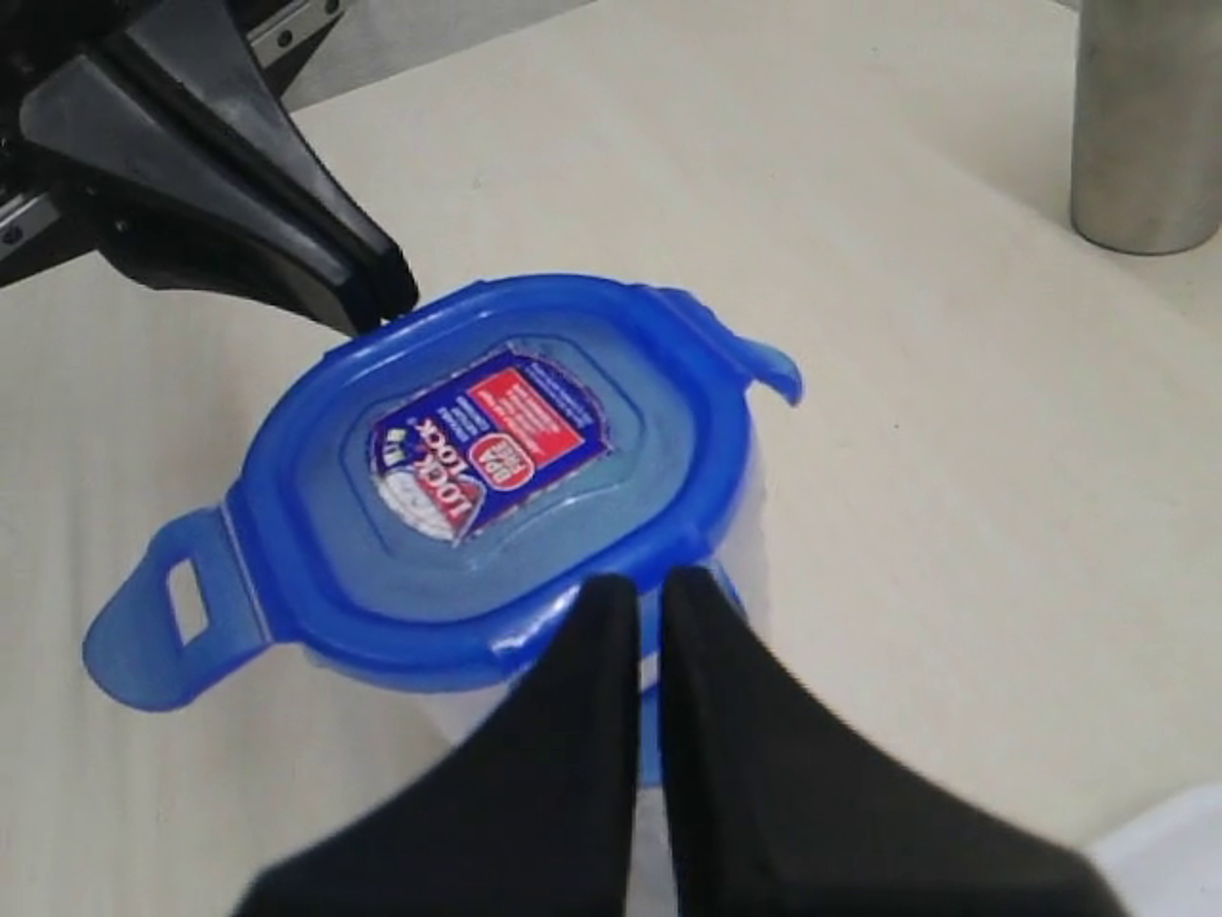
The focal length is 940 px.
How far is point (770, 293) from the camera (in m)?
0.45
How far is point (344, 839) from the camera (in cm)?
6.0
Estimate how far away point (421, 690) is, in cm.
13.0
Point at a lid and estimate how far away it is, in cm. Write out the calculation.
Position in the image: (537, 434)
Edge pixels: (117, 695), (728, 330)
Apparent span = sqrt((728 - 117)^2 + (695 - 330)^2) = 712 px
True span ≈ 10.7 cm
Depth = focal length * true span / apparent span = 940 * 10.7 / 712 = 14.1 cm
